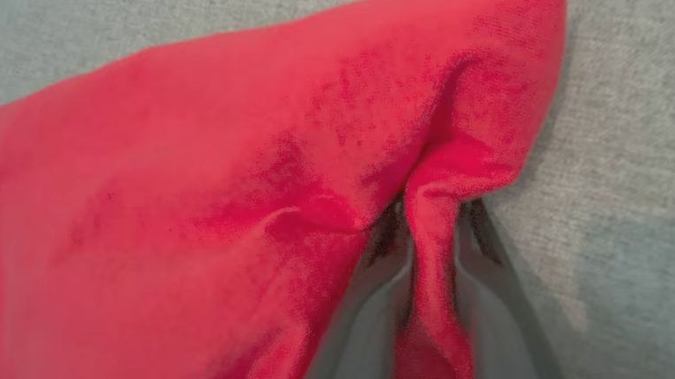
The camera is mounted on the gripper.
The range from the camera to the spot at [444, 190] is 8.6 centimetres.
The Euclidean distance from the spot at [444, 190] to the spot at [566, 343] measures 4.1 centimetres.
The range from the camera to the spot at [1, 166] is 16.4 centimetres.
Relative to the camera, the spot at [547, 227] sits at a depth of 8.7 centimetres.
Between the spot at [101, 24] and the spot at [622, 324], the one that lies farther from the camera is the spot at [101, 24].
The camera is separated from the spot at [527, 265] by 8.9 centimetres.
The z-distance from the camera to the spot at [566, 343] is 8.4 centimetres.
